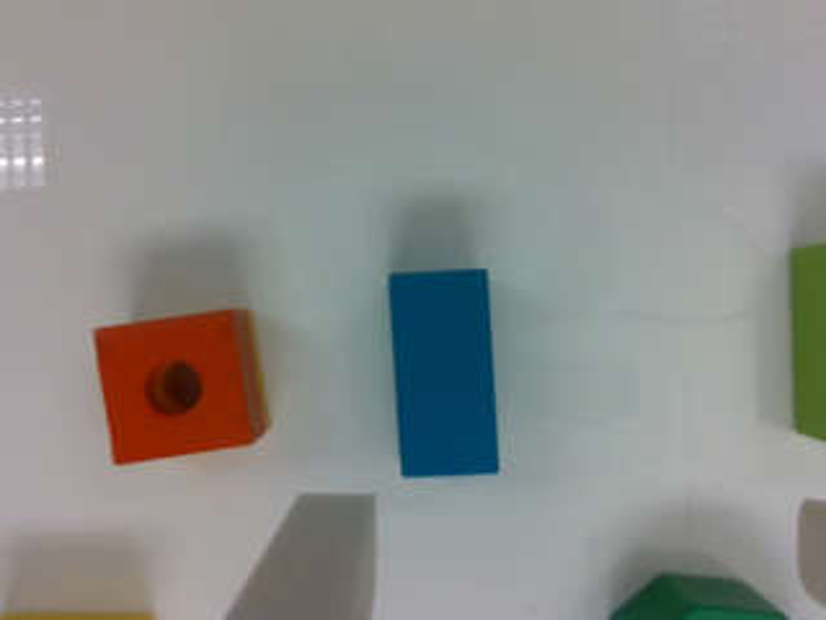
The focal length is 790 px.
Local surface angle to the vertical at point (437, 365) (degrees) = 90 deg
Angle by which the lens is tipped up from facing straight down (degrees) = 0 deg
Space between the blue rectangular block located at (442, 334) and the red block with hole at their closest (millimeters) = 41 mm
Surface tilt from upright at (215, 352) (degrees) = 90 deg
